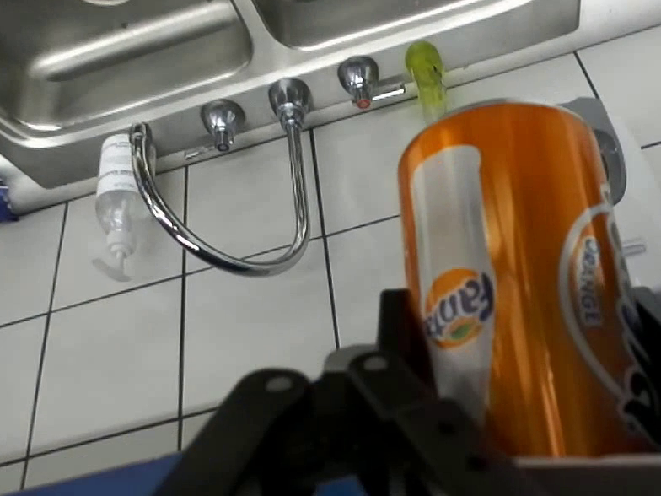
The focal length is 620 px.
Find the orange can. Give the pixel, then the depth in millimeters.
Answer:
(525, 272), 132 millimeters

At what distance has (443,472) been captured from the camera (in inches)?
3.27

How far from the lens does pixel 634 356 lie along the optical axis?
128mm

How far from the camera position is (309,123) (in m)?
0.949

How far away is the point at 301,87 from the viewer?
0.875 meters

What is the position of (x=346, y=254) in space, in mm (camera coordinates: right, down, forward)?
(23, 8, 807)

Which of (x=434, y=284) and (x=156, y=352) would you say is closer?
(x=434, y=284)

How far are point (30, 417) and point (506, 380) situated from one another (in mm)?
831

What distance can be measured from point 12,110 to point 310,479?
93.3 cm

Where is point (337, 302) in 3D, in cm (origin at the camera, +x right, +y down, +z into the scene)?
(1.0, 6.8, 77.1)

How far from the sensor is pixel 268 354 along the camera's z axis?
76.2cm

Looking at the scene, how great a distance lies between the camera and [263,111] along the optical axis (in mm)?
916

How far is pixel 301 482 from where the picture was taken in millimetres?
115

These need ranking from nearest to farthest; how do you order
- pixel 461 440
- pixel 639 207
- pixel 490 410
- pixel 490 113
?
pixel 461 440, pixel 490 410, pixel 490 113, pixel 639 207

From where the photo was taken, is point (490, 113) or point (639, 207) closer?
point (490, 113)

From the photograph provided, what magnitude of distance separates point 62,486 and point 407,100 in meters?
0.713

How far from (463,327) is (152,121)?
0.837m

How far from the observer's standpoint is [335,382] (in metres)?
0.125
